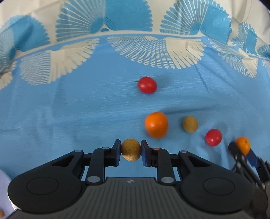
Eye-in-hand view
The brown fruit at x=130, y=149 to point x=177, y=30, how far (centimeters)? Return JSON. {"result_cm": 35}
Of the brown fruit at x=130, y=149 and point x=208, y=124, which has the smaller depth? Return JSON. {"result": "brown fruit at x=130, y=149"}
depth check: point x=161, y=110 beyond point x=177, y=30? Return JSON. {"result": false}
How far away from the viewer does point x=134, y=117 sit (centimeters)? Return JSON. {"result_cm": 20}
